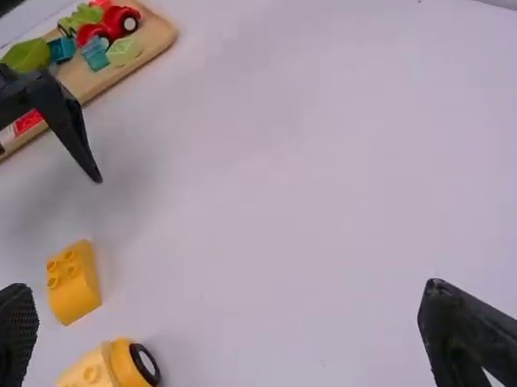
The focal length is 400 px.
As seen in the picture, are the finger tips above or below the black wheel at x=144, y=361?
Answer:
above
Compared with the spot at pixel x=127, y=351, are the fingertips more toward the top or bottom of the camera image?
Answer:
top
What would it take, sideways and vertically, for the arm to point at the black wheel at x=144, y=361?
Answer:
left 2.0 in, then down 5.8 in
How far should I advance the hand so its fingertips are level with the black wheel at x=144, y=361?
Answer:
roughly 3.8 in
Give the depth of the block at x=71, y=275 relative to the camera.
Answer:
roughly 11.6 in
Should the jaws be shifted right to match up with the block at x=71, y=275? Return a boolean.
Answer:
false
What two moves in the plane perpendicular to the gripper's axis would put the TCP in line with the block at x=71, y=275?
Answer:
left 4.5 in, then down 5.3 in
